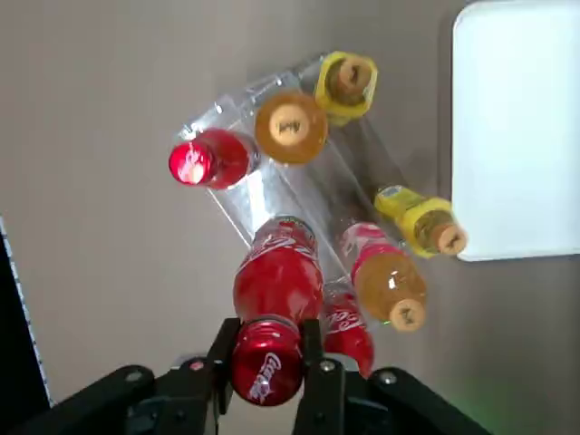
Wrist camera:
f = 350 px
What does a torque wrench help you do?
It lets you tighten a bolt or nut to a specific torque.
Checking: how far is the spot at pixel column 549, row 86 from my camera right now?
roughly 51.5 centimetres
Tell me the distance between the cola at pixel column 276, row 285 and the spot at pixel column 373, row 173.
roughly 41.5 centimetres
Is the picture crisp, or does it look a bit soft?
A bit soft
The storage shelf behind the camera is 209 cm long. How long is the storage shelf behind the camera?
209 cm
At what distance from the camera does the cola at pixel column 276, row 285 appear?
roughly 17.3 centimetres
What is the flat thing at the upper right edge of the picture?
A white tray or board
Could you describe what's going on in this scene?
A black gripper reaches in from the bottom, with a red Coca-Cola bottle between its jaws. Other small bottles, with red, yellow and pink labels, sit in and around a clear plastic holder on a plain greyish surface. A white flat object lies to the right.
